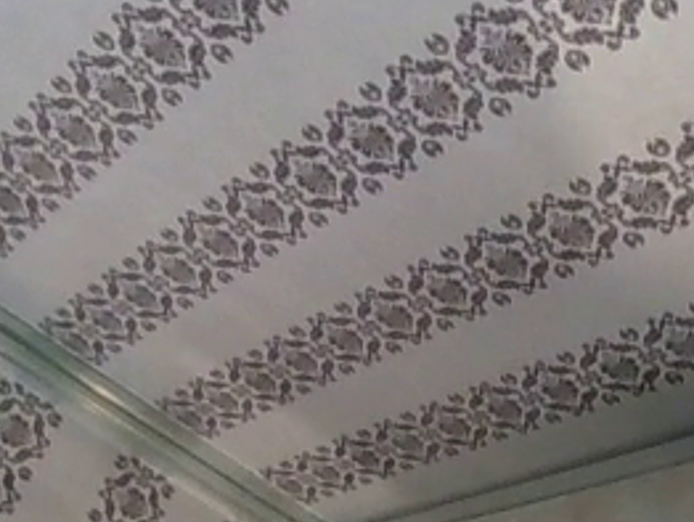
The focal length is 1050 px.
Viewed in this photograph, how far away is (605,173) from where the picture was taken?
2.139 ft

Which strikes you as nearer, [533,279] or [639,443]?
[533,279]

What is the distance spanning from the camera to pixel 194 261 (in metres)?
0.835

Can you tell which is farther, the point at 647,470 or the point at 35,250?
the point at 35,250

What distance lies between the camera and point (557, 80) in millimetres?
611

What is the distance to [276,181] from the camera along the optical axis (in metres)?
0.742

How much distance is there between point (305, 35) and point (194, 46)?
0.078m

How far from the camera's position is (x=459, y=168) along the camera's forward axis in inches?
26.94

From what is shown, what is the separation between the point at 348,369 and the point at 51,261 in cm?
26.5

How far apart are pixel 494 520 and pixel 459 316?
0.713 feet

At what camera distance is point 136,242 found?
83.7 cm

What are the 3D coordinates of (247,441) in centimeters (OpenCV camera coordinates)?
(-9.7, 17.8, 102.6)

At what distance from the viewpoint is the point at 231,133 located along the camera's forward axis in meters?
0.721

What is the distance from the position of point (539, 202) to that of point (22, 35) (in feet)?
1.178

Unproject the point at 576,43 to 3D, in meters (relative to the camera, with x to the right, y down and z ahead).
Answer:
(0.130, -0.122, 0.589)

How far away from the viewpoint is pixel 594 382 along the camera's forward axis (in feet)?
2.643

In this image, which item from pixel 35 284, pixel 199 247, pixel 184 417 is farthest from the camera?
pixel 184 417

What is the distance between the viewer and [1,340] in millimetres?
957

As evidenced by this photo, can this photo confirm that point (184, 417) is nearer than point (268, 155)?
No

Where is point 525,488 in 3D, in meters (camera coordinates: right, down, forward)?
(0.155, 0.197, 0.888)

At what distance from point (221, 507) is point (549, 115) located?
0.607 metres

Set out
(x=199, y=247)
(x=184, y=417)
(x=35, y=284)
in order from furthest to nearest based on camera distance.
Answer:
(x=184, y=417), (x=35, y=284), (x=199, y=247)

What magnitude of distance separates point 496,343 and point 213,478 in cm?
38.7
